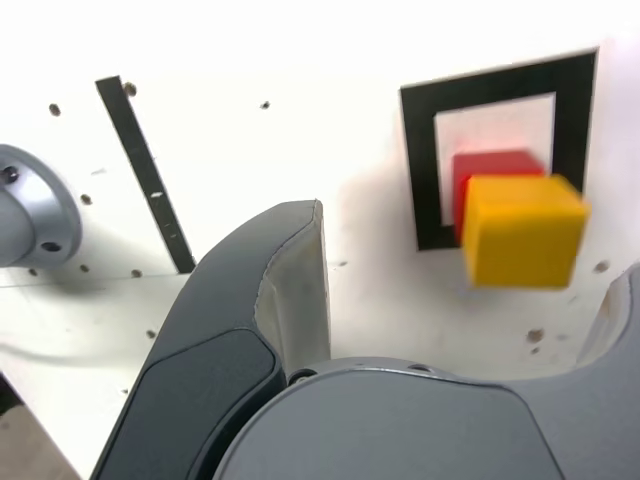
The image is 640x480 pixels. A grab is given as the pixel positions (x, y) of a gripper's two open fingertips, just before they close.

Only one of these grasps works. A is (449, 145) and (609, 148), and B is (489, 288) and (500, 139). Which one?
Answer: B

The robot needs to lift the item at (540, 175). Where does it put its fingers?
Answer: [[422, 217], [606, 220]]

